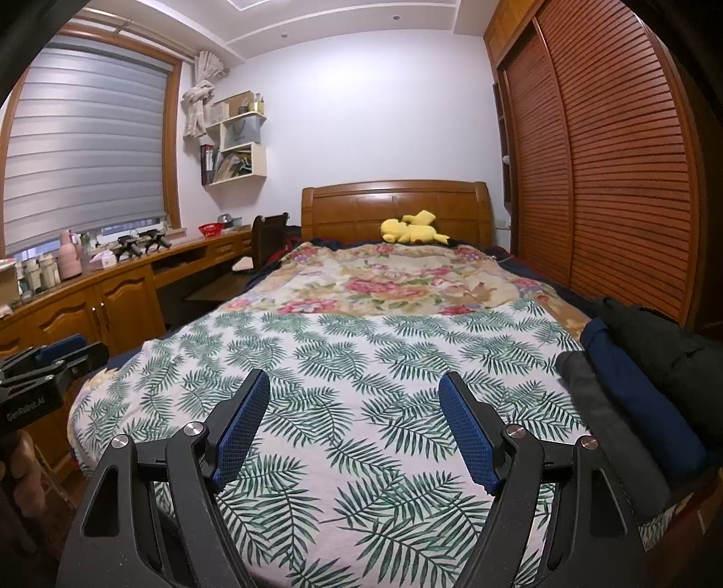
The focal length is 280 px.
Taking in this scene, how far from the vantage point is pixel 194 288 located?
1673 mm

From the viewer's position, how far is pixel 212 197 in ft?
7.276

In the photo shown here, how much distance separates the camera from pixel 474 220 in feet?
6.354

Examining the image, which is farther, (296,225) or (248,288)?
(296,225)

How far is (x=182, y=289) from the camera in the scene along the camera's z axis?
1.523 metres

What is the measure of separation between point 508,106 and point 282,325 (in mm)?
1920

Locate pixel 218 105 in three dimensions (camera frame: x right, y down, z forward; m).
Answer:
(-1.271, -1.827, 1.909)

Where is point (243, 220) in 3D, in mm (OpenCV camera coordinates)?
(-1021, -735, 2369)

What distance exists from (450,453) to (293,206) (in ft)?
7.442

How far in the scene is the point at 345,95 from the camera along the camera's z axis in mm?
1883

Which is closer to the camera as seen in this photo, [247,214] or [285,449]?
[285,449]

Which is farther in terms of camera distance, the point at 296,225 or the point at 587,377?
the point at 296,225

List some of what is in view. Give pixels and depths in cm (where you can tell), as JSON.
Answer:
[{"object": "slatted wardrobe", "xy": [609, 180]}, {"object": "floral quilt", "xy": [398, 281], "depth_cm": 131.1}, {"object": "yellow plush toy", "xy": [411, 230], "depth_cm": 186.2}]

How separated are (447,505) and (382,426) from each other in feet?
0.606

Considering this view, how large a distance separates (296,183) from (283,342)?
1841 millimetres

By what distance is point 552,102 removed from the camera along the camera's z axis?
0.801 metres

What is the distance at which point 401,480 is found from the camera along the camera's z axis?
0.998 feet

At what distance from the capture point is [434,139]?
189.6cm
